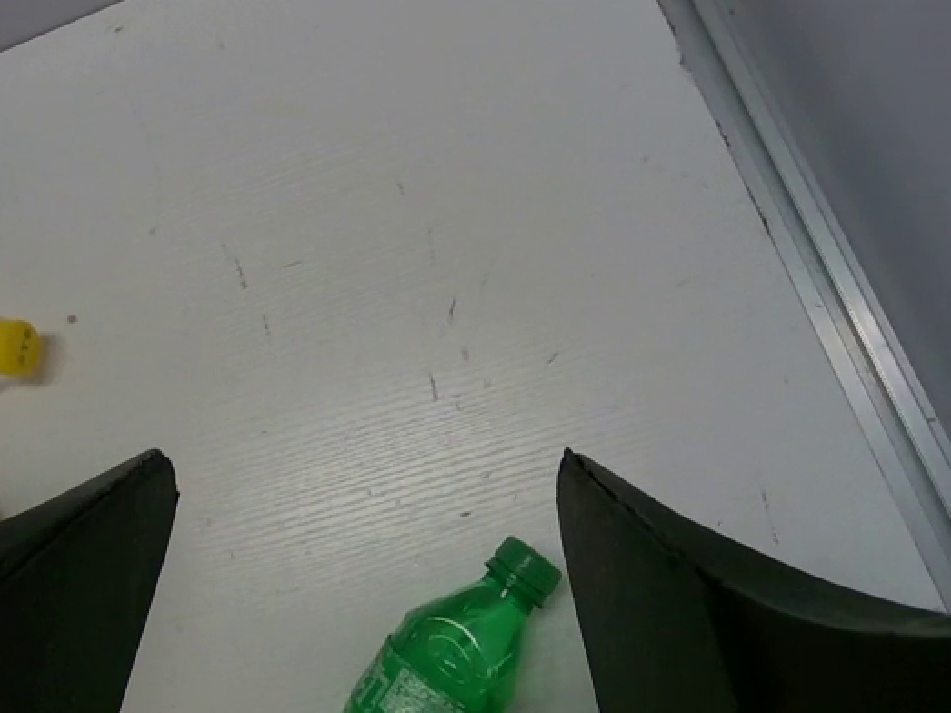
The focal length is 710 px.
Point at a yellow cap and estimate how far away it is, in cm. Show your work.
Position in the image: (8, 348)
Endpoints: (7, 373), (11, 320)
Apparent size = sqrt((11 - 7)^2 + (373 - 320)^2) = 53 px
Actual size ≈ 3.0 cm
Distance = focal length * actual size / apparent size = 710 * 3.0 / 53 = 40.2 cm
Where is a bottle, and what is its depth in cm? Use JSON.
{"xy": [428, 702], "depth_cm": 28.8}
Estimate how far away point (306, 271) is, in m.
0.41
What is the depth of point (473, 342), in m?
0.38
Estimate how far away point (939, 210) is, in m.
0.32
